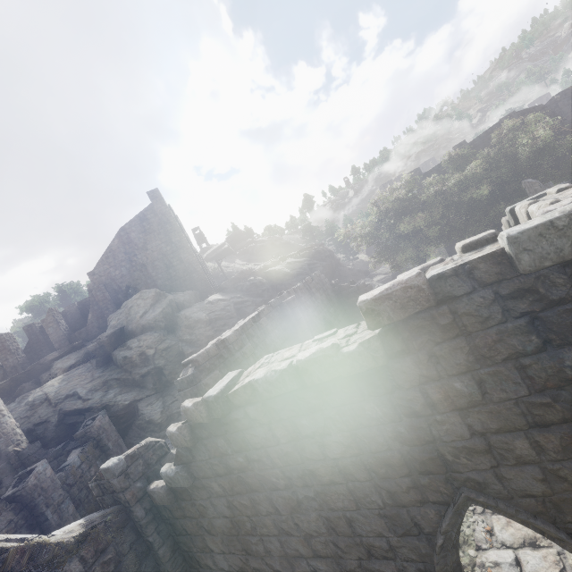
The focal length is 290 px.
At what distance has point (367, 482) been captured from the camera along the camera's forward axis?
4.12 m

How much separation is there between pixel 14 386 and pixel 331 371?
33070 millimetres

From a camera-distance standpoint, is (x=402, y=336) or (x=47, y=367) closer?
(x=402, y=336)

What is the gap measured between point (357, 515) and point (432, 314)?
3.36m

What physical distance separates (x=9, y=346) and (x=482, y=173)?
145ft

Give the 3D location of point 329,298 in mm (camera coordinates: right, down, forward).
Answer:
(3339, 929, 22031)

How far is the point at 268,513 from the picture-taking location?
5.05 m

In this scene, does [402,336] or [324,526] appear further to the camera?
[324,526]

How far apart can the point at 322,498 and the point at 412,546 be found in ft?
4.40

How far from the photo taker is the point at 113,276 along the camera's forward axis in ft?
98.1

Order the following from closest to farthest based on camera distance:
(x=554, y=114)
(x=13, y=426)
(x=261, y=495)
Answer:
(x=261, y=495) → (x=13, y=426) → (x=554, y=114)

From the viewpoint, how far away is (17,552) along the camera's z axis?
4840 millimetres

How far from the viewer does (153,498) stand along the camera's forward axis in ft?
20.4

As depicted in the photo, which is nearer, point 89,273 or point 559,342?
point 559,342

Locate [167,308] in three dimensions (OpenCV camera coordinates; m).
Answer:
(-10.17, 1.96, 24.56)

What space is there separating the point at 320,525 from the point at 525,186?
2259 cm

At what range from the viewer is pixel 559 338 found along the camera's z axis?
2811 millimetres

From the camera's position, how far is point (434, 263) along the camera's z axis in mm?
3479

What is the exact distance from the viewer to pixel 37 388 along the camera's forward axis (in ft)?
78.4

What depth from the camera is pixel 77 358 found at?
83.6 ft

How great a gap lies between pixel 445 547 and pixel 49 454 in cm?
2194

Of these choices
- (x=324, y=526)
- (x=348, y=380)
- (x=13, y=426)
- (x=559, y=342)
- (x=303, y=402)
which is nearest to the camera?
(x=559, y=342)

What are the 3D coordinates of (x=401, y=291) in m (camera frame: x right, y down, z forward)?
(1.28, 0.06, 3.16)
